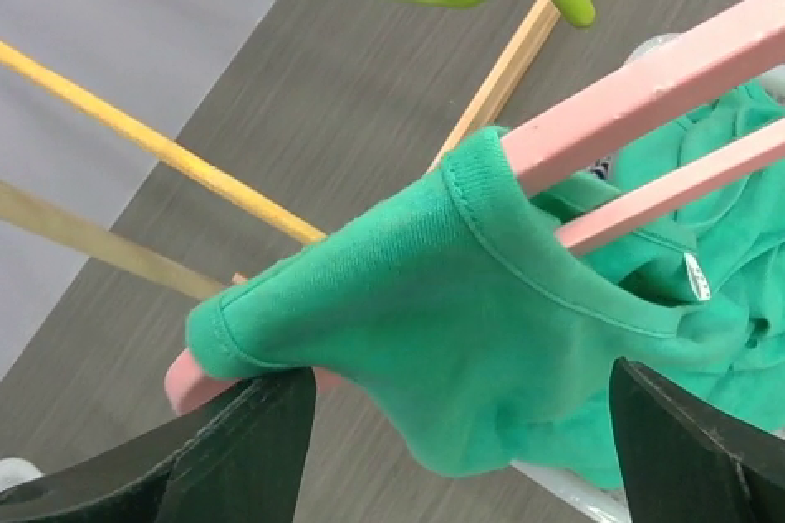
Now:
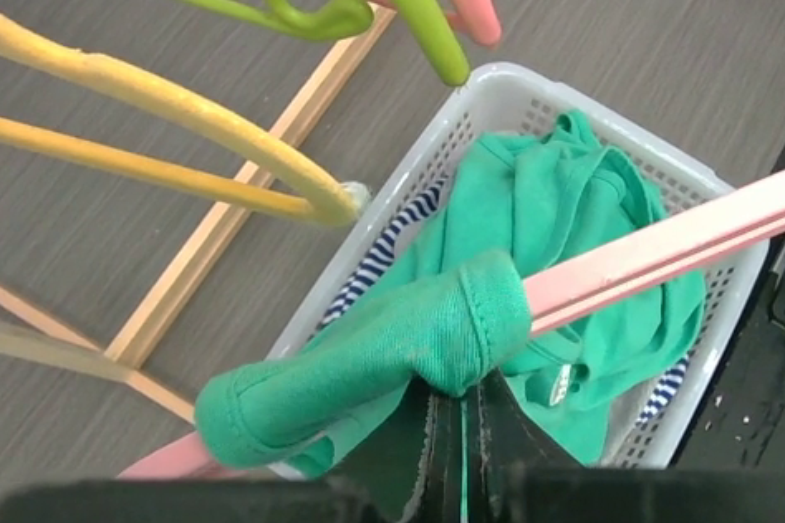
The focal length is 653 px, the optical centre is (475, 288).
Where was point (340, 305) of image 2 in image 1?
hidden
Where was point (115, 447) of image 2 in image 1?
[337, 413]
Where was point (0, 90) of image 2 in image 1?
[244, 122]
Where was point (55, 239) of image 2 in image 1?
[287, 239]
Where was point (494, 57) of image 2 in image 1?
[665, 34]
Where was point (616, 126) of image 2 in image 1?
out of view
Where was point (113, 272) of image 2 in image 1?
hidden
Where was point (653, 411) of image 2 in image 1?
out of view
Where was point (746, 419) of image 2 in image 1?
out of view
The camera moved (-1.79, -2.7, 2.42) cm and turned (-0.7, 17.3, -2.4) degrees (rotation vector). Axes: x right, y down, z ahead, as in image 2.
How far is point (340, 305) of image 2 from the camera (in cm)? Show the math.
In image 1: hidden, so can't triangulate
Estimated depth ≈ 45.2 cm
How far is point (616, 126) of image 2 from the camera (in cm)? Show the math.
In image 1: out of view, so can't triangulate
Estimated depth ≈ 49.8 cm
